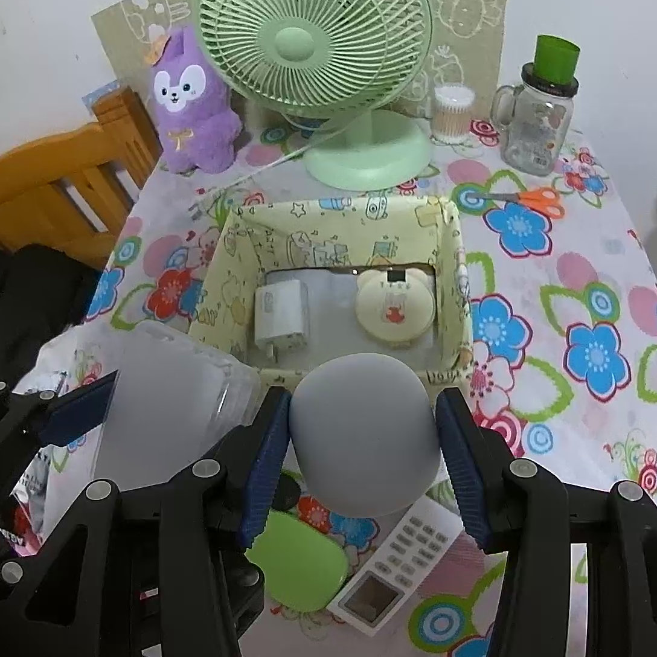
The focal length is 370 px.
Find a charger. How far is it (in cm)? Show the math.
Position in the image: (281, 319)
Endpoints: (280, 281), (282, 351)
Size in pixels = sqrt((282 - 280)^2 + (351 - 281)^2) = 70 px
Physical size ≈ 6.5 cm
Distance = focal length * physical size / size in pixels = 370 * 6.5 / 70 = 34.4 cm
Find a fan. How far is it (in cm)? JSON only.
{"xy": [318, 42], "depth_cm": 24.6}
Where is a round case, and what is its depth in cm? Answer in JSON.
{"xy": [395, 310], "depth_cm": 33.7}
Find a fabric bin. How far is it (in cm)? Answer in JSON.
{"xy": [336, 252], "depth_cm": 34.4}
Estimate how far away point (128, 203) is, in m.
0.651
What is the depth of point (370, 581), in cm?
22.1
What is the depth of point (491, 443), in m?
0.087
